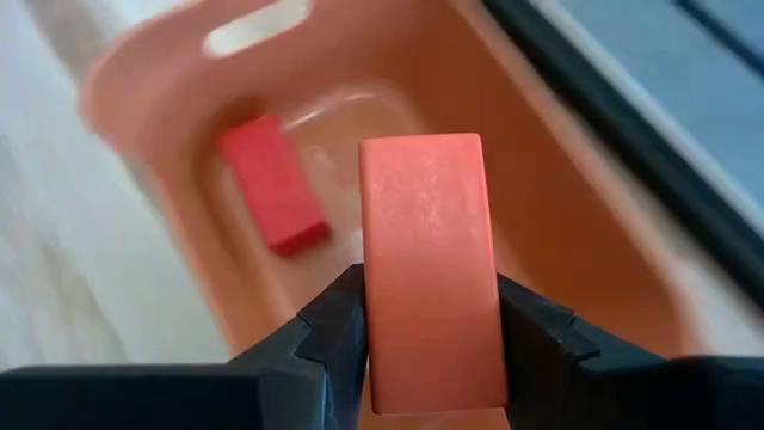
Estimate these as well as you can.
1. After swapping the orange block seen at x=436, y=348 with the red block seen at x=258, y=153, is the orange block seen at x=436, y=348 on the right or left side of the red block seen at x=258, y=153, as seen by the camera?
Left
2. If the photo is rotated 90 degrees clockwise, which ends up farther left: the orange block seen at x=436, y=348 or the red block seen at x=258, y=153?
The orange block
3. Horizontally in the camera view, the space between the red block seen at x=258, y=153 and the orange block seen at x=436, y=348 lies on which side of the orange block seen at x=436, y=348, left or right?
Left
